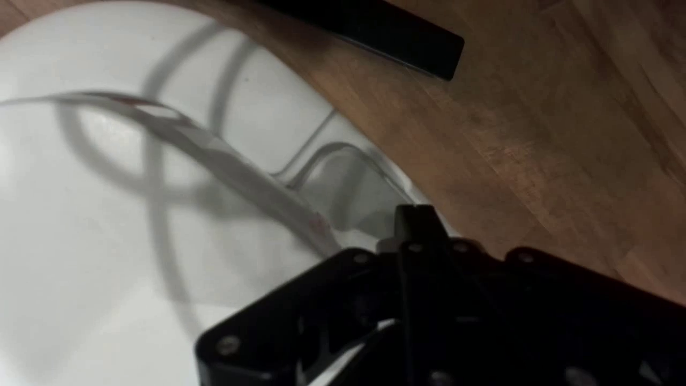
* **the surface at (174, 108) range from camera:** 152 millimetres
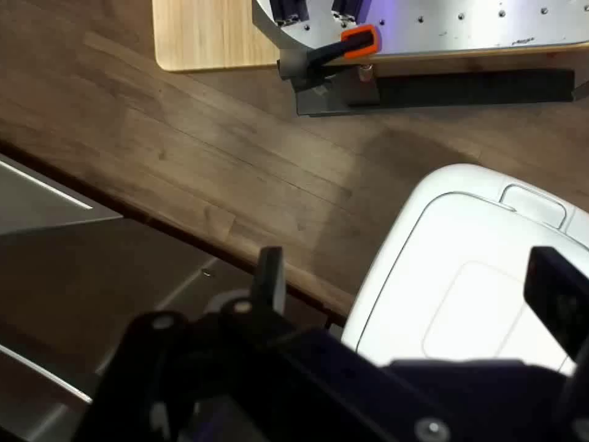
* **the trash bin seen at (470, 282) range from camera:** 626 millimetres
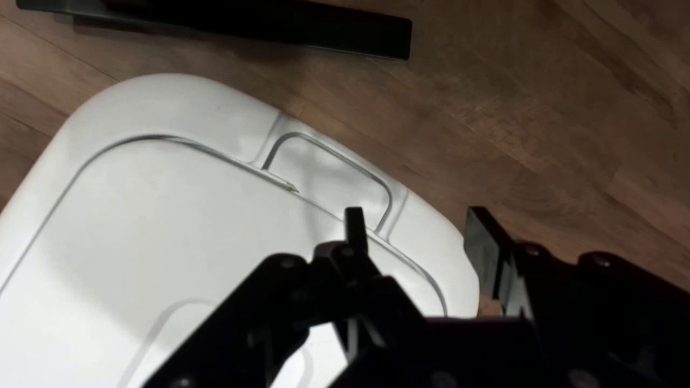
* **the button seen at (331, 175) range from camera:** 259 millimetres
